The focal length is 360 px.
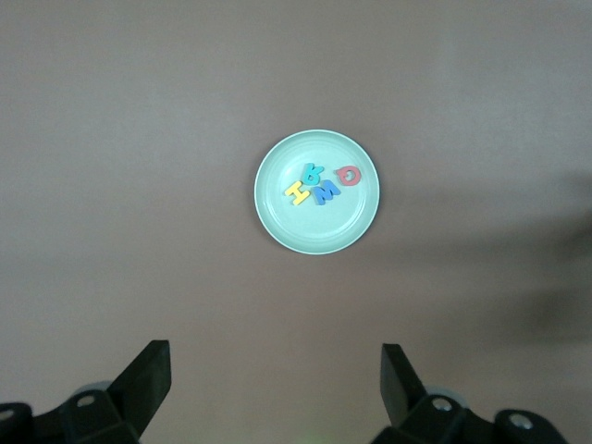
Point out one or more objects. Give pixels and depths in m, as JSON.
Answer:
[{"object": "pale green plate", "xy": [277, 217], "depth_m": 0.596}]

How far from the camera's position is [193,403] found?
670 mm

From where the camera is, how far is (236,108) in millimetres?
573

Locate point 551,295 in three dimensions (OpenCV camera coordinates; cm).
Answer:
(44.6, 12.3, 62.6)

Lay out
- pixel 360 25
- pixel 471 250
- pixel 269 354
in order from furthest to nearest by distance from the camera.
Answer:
1. pixel 269 354
2. pixel 471 250
3. pixel 360 25

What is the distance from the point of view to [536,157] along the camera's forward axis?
22.89 inches

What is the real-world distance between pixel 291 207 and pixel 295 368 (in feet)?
0.977

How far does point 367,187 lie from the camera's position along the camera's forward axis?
0.582m

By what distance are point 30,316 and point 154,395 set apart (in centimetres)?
66.9

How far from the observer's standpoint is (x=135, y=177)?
59.4 centimetres

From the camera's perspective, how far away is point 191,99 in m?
0.571

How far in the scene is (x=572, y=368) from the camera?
65.1cm

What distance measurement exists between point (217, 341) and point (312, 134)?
15.74 inches

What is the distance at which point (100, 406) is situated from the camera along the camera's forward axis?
4.01 inches

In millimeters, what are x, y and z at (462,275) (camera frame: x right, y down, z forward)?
(285, 85, 619)

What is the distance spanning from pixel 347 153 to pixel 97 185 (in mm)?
418

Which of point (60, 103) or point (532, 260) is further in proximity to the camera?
point (532, 260)

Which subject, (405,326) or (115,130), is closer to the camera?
(115,130)
